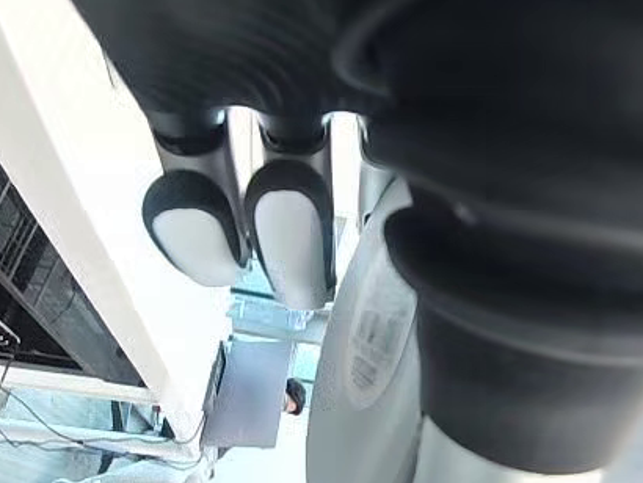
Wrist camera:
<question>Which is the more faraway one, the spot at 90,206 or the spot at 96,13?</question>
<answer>spot at 90,206</answer>
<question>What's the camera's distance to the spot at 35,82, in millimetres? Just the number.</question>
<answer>326</answer>
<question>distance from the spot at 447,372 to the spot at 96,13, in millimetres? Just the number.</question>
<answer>70</answer>
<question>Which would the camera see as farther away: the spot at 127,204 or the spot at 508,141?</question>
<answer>spot at 127,204</answer>
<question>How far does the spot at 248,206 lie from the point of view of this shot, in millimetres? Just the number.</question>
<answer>105</answer>
